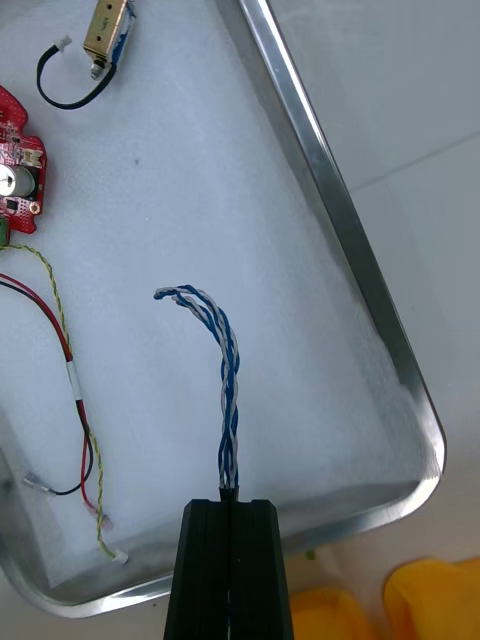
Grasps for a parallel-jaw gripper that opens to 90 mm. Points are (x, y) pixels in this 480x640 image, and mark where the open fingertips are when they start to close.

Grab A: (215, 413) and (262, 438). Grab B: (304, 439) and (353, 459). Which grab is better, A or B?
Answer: A

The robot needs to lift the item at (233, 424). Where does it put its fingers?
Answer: [[209, 425], [256, 428]]

